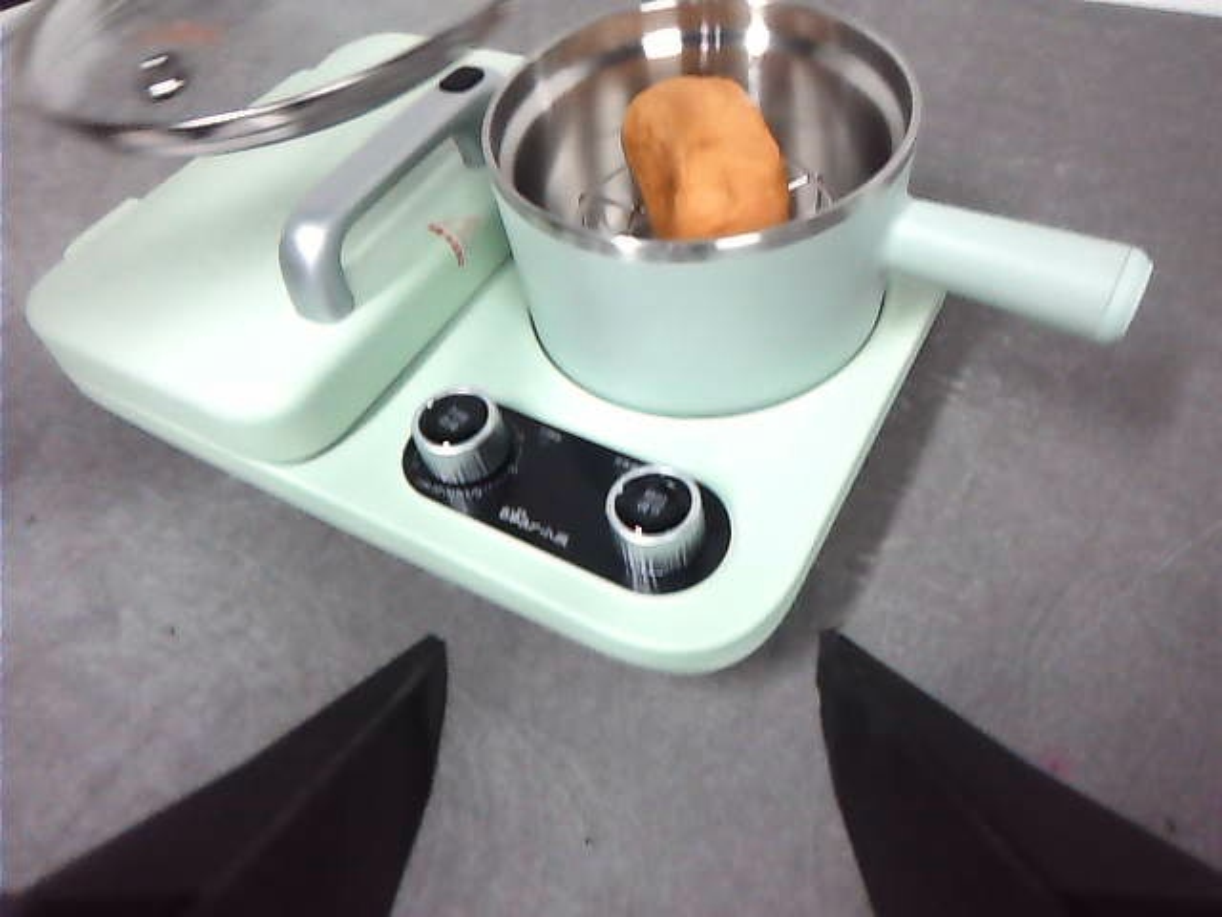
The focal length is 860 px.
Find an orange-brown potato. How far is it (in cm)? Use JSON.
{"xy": [701, 153], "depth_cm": 30.5}
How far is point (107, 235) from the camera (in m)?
0.398
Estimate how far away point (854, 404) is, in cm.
33.5
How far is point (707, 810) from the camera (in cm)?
30.2
